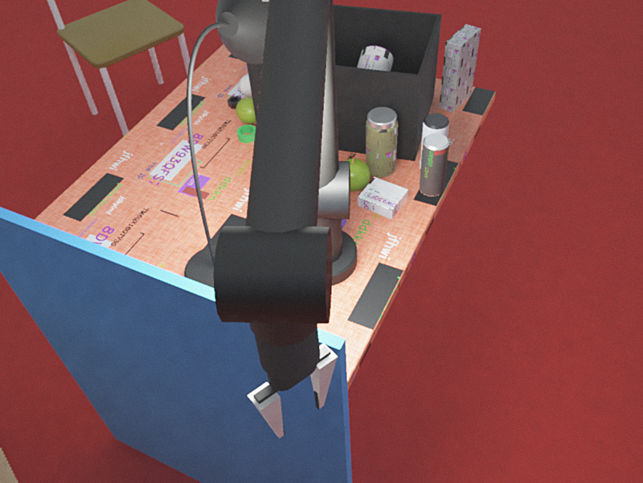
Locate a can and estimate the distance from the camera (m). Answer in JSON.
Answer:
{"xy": [433, 164], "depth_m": 1.254}

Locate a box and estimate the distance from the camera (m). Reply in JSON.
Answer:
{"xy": [459, 68], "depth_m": 1.428}

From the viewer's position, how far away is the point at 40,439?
1.931m

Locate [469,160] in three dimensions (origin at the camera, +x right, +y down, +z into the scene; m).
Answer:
(0.649, -0.354, 2.703)

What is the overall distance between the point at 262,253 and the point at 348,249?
1.967 ft

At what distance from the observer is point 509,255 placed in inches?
91.71

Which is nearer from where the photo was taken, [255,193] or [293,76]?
[255,193]

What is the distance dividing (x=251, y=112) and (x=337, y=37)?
282 millimetres

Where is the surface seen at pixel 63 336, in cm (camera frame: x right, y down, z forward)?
(-59.8, 22.1, 143.4)

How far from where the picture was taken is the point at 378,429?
189.4 cm

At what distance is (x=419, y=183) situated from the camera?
4.336ft

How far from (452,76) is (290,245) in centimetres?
99.0

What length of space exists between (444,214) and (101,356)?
59.85 inches

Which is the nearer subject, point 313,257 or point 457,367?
point 313,257

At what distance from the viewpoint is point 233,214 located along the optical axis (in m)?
1.320

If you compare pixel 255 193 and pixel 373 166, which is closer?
pixel 255 193

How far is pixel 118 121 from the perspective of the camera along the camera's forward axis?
2769mm

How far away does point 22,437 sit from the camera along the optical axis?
1939mm

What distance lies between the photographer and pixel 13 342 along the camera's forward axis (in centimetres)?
218.4
